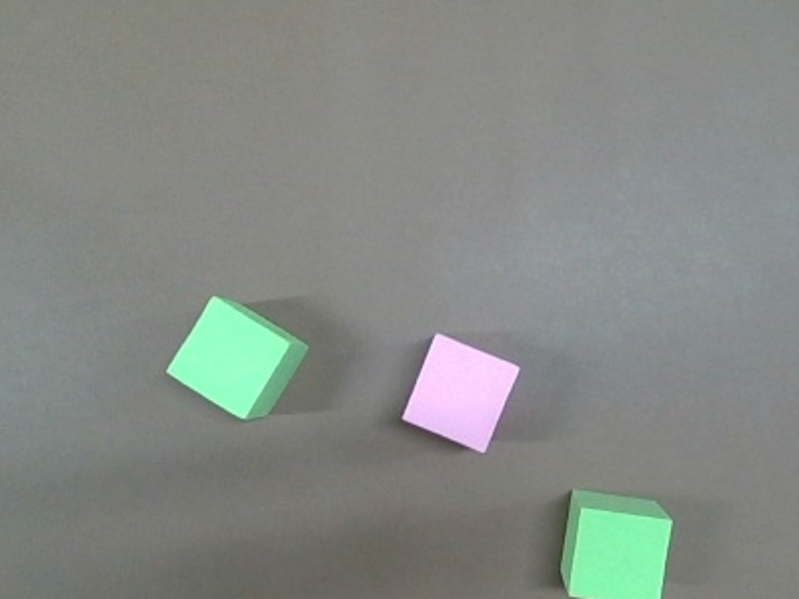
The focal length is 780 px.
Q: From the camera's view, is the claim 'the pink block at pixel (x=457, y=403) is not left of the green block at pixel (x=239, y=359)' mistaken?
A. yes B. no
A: B.
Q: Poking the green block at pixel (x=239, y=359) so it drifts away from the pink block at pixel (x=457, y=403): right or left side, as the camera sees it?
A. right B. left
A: A.
